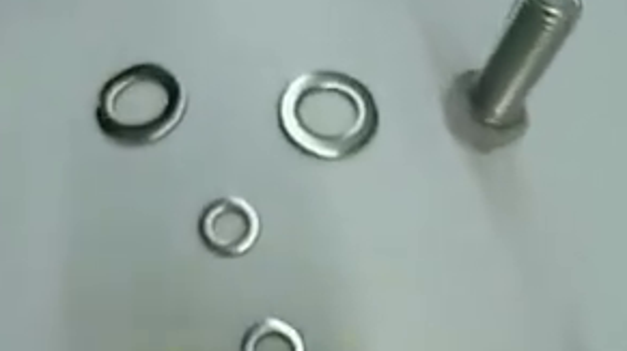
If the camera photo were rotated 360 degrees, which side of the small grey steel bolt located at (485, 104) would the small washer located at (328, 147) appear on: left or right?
left
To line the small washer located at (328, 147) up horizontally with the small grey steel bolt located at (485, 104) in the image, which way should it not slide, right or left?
left
